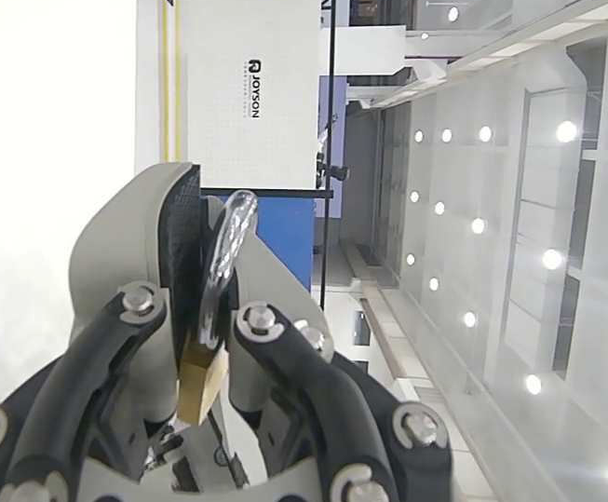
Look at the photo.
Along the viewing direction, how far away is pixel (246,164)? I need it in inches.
about 129.1 in

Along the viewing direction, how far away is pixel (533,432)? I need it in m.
about 7.698 m

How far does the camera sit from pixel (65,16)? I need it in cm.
about 37.9 cm

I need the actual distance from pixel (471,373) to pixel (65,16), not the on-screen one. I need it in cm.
about 946.4 cm

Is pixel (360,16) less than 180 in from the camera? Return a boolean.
false

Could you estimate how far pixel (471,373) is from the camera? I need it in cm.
about 894.5 cm

